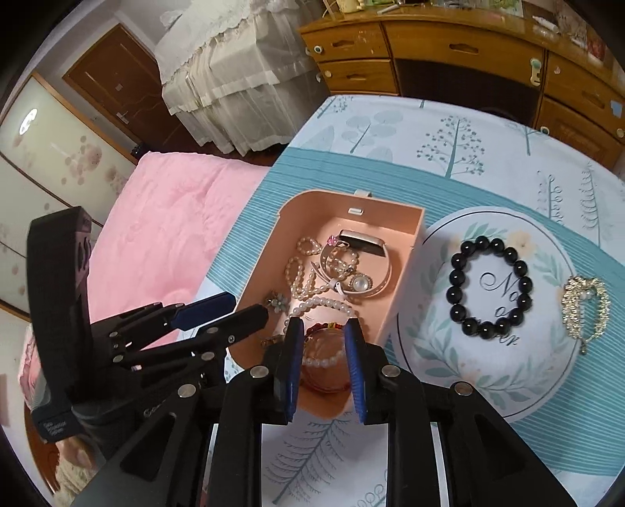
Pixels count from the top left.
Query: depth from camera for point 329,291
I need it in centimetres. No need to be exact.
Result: ~25 cm.
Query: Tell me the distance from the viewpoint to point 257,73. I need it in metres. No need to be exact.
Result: ~0.85 m.
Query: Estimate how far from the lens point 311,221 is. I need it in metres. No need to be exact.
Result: ~0.28 m.
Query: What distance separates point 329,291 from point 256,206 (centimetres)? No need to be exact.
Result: ~17 cm.
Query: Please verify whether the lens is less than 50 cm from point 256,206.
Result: Yes.
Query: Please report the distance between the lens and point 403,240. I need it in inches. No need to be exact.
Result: ~9 in.
